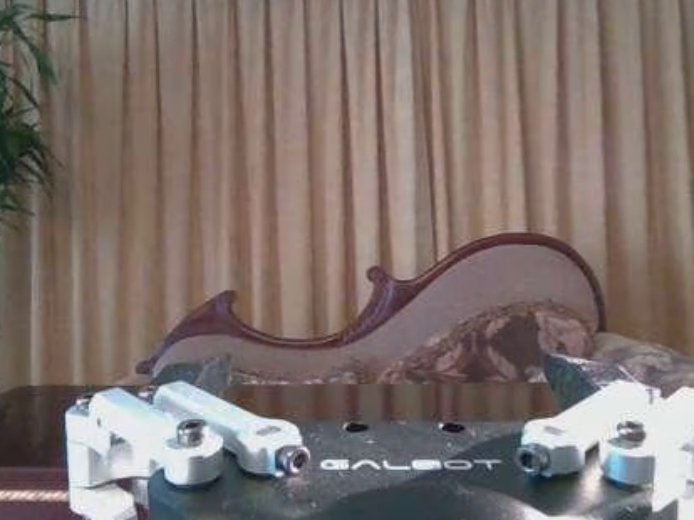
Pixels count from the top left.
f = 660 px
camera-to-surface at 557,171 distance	2.9 meters.
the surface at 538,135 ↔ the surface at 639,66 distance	0.5 meters.
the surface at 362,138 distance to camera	2.9 meters.
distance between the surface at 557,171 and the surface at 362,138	0.9 meters.
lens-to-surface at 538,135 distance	2.9 meters.
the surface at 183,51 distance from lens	3.0 meters.
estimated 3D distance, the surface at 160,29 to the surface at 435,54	1.3 meters.
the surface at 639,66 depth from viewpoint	2.9 meters.
